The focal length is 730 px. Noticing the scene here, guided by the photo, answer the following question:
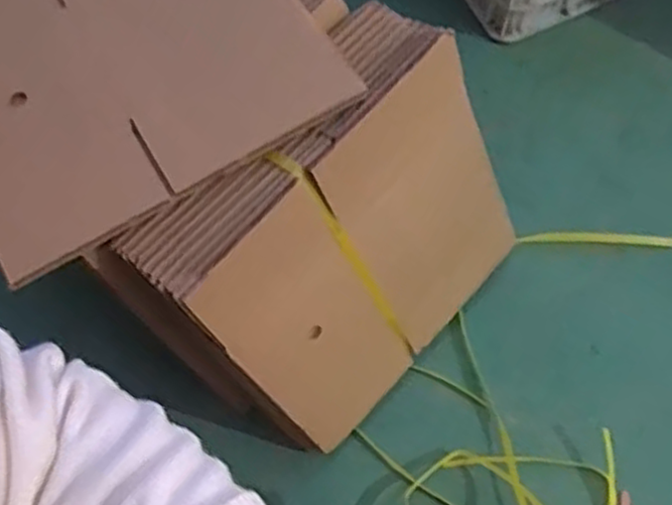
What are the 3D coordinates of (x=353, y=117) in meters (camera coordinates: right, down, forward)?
(0.015, -0.119, 0.653)

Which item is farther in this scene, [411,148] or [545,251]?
[545,251]

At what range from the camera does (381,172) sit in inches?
27.61

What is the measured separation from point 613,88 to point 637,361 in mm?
370

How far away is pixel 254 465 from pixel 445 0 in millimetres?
674

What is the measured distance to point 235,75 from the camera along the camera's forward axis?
70.2 cm

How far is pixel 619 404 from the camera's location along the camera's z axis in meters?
0.861

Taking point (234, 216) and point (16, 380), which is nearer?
point (16, 380)

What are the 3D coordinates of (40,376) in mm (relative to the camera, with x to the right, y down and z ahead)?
(-106, 45, 261)

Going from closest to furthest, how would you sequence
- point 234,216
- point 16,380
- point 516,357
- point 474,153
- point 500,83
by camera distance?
point 16,380 < point 234,216 < point 474,153 < point 516,357 < point 500,83

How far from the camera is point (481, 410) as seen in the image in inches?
33.31

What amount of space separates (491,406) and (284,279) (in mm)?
321

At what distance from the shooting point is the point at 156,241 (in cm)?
62.1

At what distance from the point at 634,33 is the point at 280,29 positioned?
0.585 meters

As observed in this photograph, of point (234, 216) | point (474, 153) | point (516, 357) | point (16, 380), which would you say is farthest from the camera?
point (516, 357)

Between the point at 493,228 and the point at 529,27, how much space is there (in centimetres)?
35.9

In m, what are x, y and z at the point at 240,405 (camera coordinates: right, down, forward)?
(-0.111, 0.178, 0.840)

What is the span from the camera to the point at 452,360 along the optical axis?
2.832 feet

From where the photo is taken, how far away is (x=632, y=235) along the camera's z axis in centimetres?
92.1

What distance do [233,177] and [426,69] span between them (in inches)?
8.03

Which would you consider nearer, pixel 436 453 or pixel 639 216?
pixel 436 453

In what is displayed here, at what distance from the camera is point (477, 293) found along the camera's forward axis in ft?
2.939

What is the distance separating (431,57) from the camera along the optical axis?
2.225 ft
